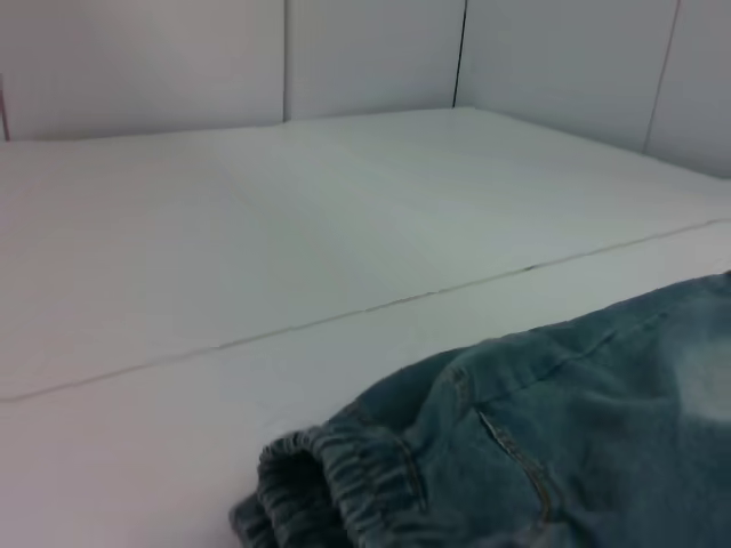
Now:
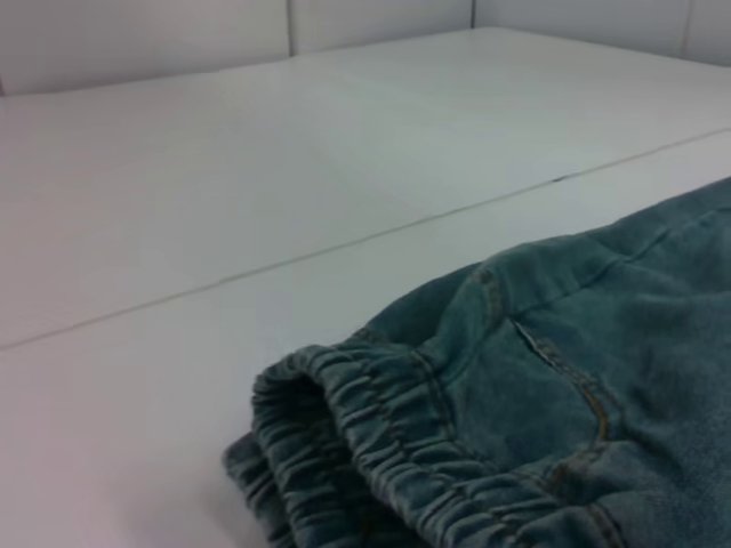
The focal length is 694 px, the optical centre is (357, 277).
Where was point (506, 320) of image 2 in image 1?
[472, 409]
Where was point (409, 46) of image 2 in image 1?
[396, 119]
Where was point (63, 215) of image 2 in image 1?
[77, 267]
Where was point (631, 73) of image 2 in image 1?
[595, 169]
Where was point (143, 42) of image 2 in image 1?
[150, 97]
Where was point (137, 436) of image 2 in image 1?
[154, 487]
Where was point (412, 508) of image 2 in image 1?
out of view
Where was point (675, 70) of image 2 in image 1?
[635, 169]
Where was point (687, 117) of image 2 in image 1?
[641, 218]
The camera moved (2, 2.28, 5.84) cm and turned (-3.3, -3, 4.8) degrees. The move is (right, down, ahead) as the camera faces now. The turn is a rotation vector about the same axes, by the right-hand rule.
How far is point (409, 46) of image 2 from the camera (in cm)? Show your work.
Same point in image 1: (396, 119)
Lens distortion: small
With the camera's turn undone = (396, 119) rotated by (3.3, 3, -4.8) degrees = (418, 71)
Parallax in y = 71 − 46 = 25 px
Pixels from centre = 71 − 277 = -206 px
Depth = (focal length × move down − pixels from centre × move ahead) / parallax = (694 × 2.28 − (-206) × 5.84) / 25 = (1582.32 − (-1203.04)) / 25 = 2785.36 / 25 = 111.4 cm
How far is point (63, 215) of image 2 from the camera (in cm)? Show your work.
Same point in image 1: (77, 267)
Lens distortion: small
With the camera's turn undone = (77, 267) rotated by (3.3, 3, -4.8) degrees = (116, 249)
Parallax in x = 116 − 63 = 53 px
Pixels from centre = 116 − 357 = -241 px
Depth = (focal length × move right − pixels from centre × move ahead) / parallax = (694 × 2 − (-241) × 5.84) / 53 = (1388 − (-1407.44)) / 53 = 2795.44 / 53 = 52.7 cm
